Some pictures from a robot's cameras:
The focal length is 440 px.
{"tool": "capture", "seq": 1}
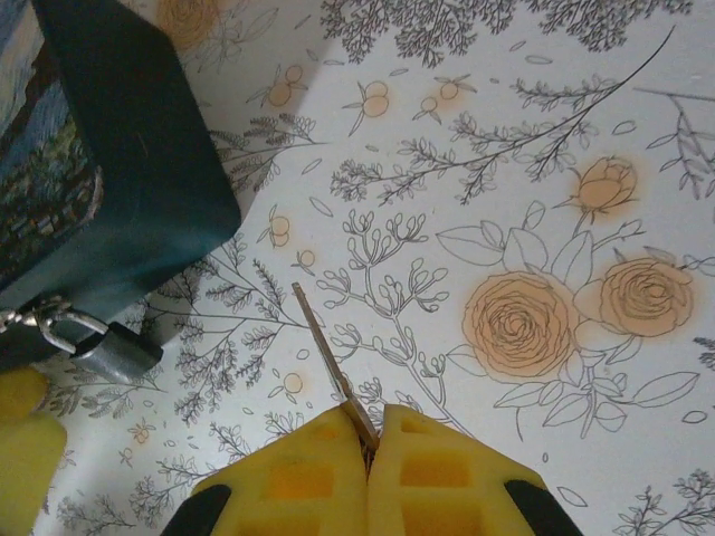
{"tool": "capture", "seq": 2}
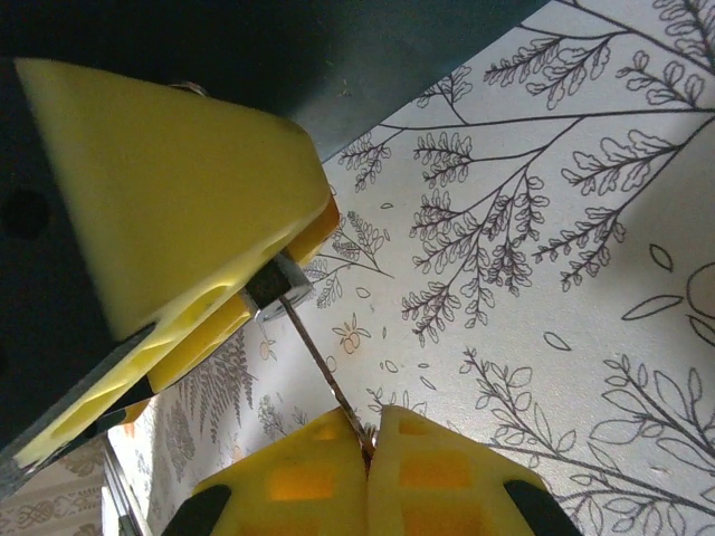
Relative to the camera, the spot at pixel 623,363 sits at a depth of 2.9 inches.
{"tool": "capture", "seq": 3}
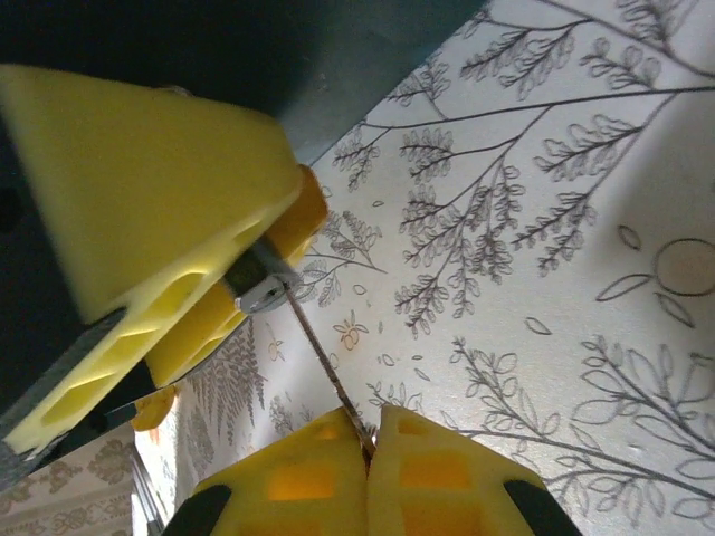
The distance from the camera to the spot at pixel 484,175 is 3.7 inches.
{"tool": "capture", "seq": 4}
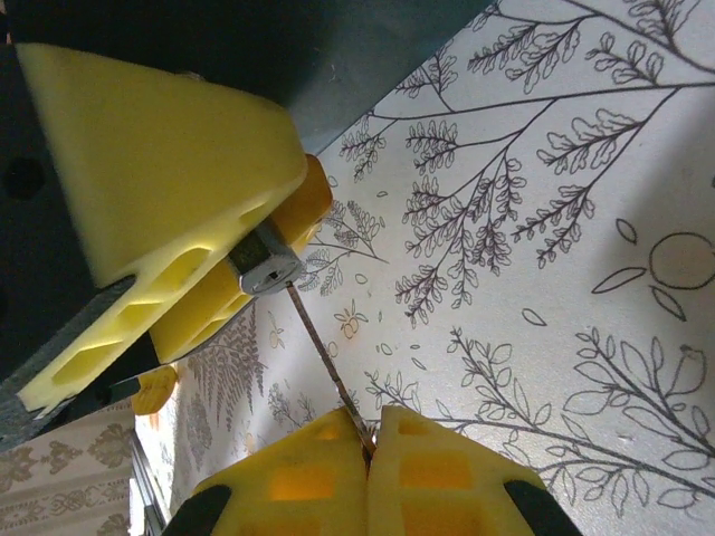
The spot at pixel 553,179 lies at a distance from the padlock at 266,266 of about 2.2 inches.
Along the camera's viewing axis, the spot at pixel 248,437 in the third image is 8.9 inches out.
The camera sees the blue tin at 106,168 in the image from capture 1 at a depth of 5.4 inches.
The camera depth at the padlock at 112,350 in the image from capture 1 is 7.7 inches.
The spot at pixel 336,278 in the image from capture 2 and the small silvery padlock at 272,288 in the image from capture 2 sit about 2.5 inches from each other.
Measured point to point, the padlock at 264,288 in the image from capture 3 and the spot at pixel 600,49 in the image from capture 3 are 2.9 inches apart.
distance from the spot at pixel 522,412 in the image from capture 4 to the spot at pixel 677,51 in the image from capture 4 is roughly 2.7 inches
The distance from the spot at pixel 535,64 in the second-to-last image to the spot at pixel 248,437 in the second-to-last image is 8.3 inches.
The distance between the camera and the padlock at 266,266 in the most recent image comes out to 3.2 inches.
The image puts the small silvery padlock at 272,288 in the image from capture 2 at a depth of 3.2 inches.
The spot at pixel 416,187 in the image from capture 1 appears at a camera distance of 6.8 inches.
